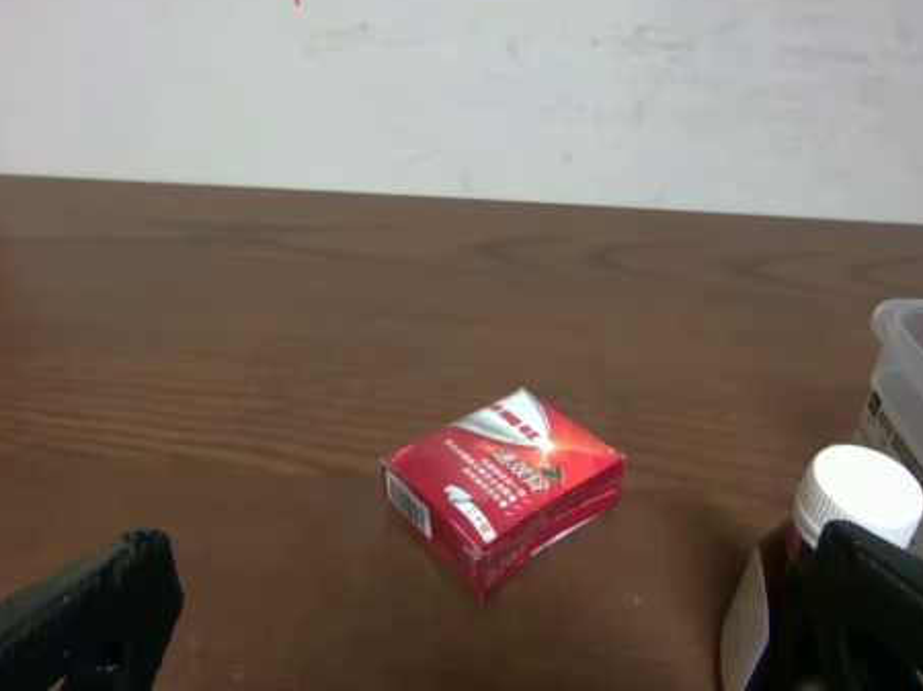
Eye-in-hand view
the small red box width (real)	3 inches
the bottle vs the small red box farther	the small red box
